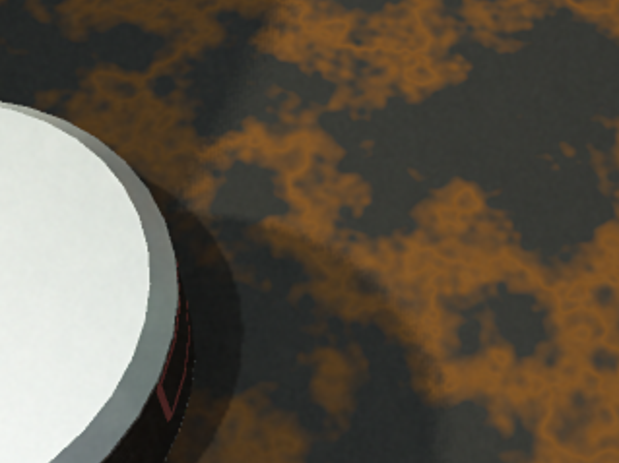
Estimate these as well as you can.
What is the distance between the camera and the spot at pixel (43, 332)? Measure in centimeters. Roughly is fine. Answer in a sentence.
The estimated depth of the spot at pixel (43, 332) from the camera is 16 centimeters.
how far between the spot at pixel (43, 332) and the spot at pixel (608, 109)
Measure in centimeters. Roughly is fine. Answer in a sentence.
The Euclidean distance from the spot at pixel (43, 332) to the spot at pixel (608, 109) measures 14 centimeters.
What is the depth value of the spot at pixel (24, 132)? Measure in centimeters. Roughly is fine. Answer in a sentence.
The camera is separated from the spot at pixel (24, 132) by 18 centimeters.
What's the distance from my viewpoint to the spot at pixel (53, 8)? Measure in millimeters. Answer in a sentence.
Seen from the camera, the spot at pixel (53, 8) lies at a depth of 239 millimeters.
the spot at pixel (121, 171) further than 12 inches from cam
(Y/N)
N
